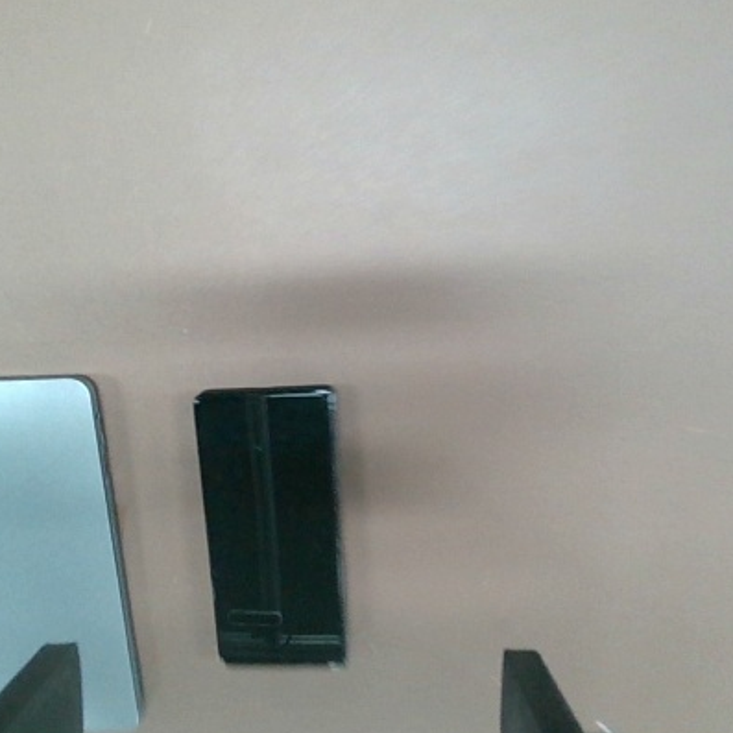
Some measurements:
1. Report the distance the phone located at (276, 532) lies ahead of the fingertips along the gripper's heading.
The approach-axis offset between the TCP and the phone located at (276, 532) is 208 mm.
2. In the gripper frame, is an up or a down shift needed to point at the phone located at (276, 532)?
In the gripper's own frame, the vertical direction toward the phone located at (276, 532) is down.
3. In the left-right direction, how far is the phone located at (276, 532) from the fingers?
The side offset from the fingertips to the phone located at (276, 532) works out to 24 mm left.
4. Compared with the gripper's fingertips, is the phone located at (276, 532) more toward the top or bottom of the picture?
The phone located at (276, 532) is closer to the top edge than the gripper's fingertips.
